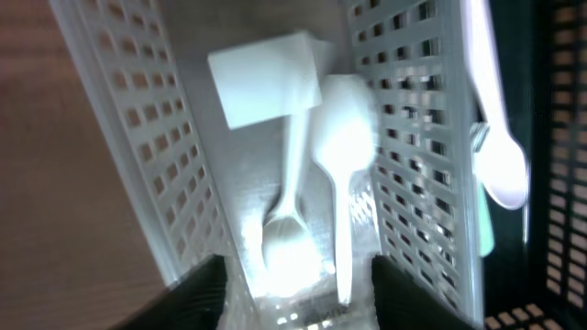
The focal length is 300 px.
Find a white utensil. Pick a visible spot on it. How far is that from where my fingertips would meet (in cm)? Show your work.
Where the fingertips would meet: at (292, 271), depth ≈ 9.5 cm
White utensil: at (343, 118), depth ≈ 19.1 cm
Ahead = object depth − fingertip depth = 19.1 − 9.5 = 9.6 cm
Right of the fingertips ≈ 3.1 cm
Down from the fingertips ≈ -6.4 cm
Straight-line distance = √(ahead² + right² + down²) = √(9.6² + 3.1² + (-6.4)²) = 11.9 cm
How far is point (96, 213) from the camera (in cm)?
19.0
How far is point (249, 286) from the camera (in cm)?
21.8
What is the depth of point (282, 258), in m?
0.210
